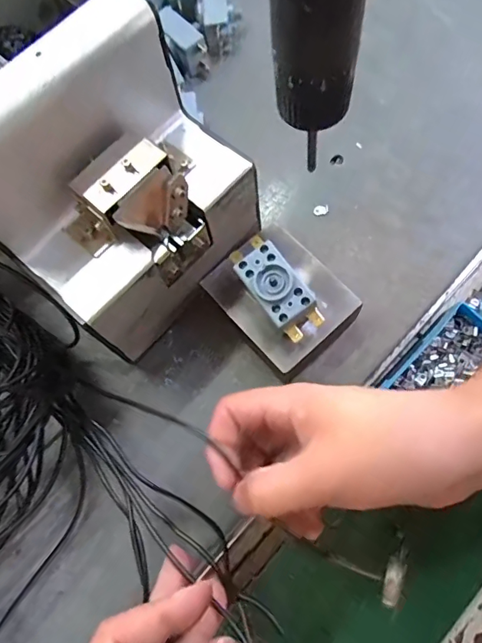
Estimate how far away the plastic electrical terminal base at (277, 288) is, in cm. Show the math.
Endpoints: (249, 240), (317, 327)
Physical size ≈ 6.5 cm
Size in pixels = √((317 − 249)² + (327 − 240)²) = 110 px
Focal length ≈ 460 px
Depth = focal length × physical size / size in pixels = 460 × 6.5 / 110 = 27.2 cm
